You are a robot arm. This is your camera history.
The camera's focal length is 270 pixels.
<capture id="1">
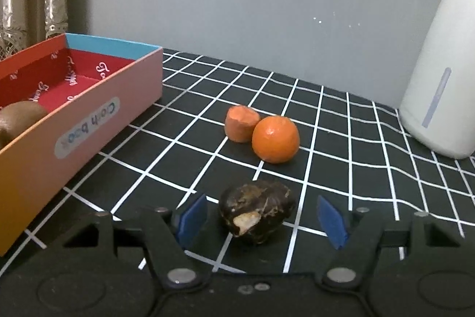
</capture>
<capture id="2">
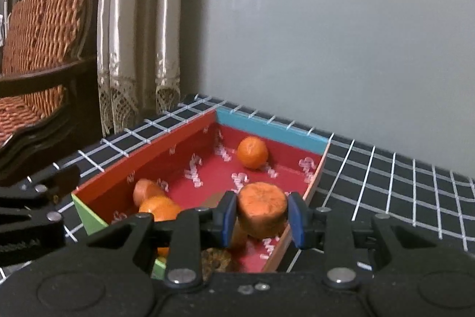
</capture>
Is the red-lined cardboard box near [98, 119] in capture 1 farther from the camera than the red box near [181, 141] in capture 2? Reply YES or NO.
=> NO
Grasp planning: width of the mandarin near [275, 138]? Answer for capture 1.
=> 3.8 cm
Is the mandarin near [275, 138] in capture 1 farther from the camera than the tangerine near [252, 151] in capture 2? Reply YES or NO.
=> NO
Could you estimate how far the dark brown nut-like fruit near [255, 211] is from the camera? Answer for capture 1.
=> 14.3 cm
